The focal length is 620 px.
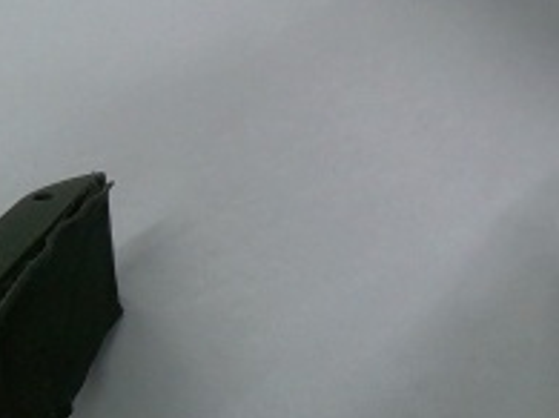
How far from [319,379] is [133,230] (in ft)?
0.133

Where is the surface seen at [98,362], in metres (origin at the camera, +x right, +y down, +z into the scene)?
(-0.026, 0.022, 0.092)

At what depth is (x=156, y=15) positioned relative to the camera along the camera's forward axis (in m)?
0.130

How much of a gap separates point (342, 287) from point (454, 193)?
0.089 ft

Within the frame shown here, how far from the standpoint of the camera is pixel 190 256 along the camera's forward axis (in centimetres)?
10.7

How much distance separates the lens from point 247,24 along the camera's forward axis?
12.8 centimetres

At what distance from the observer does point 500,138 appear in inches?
4.53

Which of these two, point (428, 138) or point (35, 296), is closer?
point (35, 296)

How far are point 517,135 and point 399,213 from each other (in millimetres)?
28

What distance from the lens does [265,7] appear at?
0.130 metres

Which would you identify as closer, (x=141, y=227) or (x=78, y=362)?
(x=78, y=362)

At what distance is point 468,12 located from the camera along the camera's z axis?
0.128 m

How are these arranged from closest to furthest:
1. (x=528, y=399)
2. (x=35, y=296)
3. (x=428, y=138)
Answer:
(x=35, y=296), (x=528, y=399), (x=428, y=138)

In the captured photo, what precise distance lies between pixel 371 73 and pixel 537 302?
0.174 ft

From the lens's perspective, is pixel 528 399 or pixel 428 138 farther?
pixel 428 138

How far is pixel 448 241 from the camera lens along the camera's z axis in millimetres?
107

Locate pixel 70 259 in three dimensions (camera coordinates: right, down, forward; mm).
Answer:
(-26, 6, 78)

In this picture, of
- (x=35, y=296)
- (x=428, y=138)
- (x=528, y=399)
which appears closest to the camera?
(x=35, y=296)

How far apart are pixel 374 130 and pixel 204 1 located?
47mm

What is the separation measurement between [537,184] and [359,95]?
0.121 feet

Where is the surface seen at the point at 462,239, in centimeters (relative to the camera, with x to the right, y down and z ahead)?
(3.2, 0.5, 10.7)

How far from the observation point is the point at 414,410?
0.095 meters

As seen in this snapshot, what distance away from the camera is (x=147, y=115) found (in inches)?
4.71
